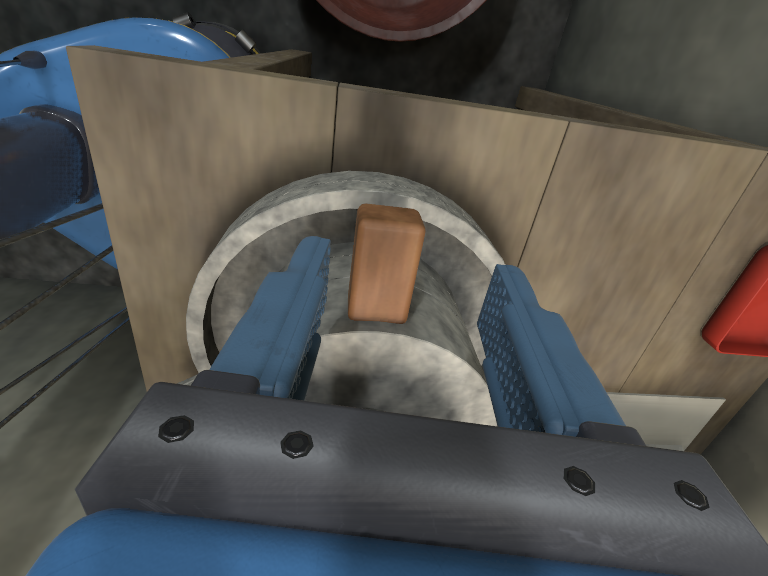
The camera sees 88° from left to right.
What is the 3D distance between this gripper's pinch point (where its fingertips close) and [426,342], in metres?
0.062

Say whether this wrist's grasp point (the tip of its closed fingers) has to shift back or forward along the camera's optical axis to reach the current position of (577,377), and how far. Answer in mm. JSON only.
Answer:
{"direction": "back", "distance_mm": 57}

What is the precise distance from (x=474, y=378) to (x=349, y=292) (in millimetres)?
85

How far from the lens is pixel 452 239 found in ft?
0.958

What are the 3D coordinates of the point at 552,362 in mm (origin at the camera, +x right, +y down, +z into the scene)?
(42, 19, 100)

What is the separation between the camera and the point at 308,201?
0.818 feet

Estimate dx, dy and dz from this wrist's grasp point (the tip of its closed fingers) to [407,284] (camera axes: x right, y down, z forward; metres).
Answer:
(0.003, 0.000, 0.044)

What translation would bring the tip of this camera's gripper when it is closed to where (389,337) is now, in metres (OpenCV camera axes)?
(-0.006, 0.027, 0.049)

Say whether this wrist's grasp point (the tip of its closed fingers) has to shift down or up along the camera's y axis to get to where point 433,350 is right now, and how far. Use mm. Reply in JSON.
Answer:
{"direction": "down", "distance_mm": 35}

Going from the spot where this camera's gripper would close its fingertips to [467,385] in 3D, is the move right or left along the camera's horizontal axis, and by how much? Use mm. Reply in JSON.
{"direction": "right", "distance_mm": 38}

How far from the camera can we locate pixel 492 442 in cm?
6.4

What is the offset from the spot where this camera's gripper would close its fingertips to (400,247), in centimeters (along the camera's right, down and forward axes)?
(-0.1, -1.7, 3.3)

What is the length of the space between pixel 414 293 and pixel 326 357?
0.070 meters

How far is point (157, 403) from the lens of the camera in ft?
0.203

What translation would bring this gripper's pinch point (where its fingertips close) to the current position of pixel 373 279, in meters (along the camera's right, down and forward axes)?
(-0.014, -0.002, 0.041)

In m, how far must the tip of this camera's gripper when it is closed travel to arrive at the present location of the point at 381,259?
0.039

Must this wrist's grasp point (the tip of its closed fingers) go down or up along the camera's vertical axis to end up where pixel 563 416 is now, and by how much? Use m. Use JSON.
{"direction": "down", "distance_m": 0.030}

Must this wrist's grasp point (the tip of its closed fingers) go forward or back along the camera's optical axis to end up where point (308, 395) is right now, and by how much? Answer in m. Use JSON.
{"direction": "forward", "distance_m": 0.067}

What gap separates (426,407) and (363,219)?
0.387 feet

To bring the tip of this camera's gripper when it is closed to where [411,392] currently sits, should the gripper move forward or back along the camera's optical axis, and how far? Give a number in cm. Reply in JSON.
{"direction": "forward", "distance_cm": 7.1}
